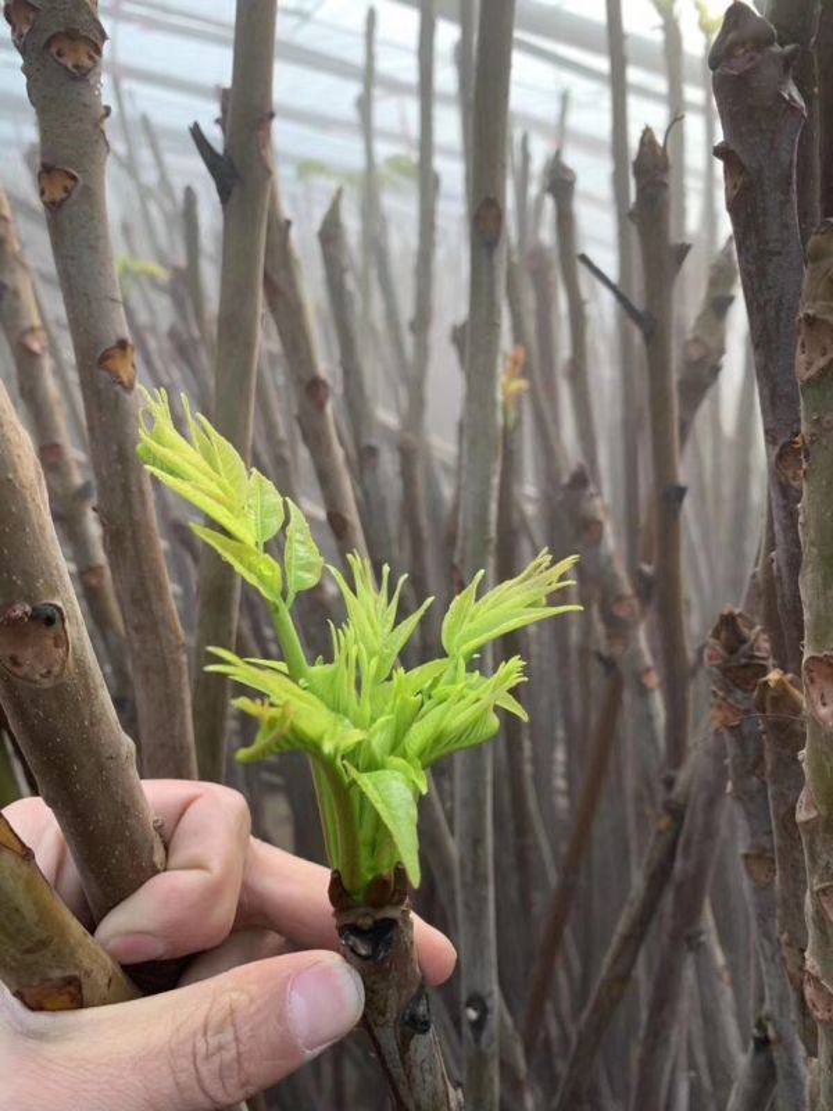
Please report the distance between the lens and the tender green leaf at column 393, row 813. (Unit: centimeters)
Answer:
26.2 cm
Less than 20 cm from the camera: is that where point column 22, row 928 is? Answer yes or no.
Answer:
no
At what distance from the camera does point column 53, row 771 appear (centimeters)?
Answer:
30.3 cm
